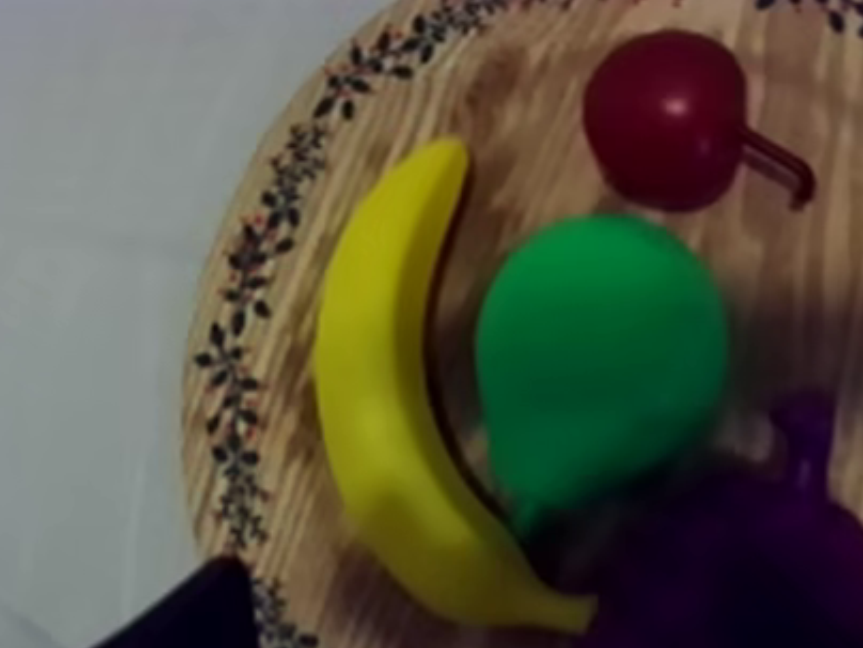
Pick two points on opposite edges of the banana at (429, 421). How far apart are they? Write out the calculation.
Actual span ≈ 13.3 cm
Edge pixels: (366, 196), (487, 624)
Apparent span = √((487 - 366)² + (624 - 196)²) = 445 px
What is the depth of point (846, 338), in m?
0.22
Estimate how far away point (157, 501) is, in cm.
29.7
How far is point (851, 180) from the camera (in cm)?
22.5
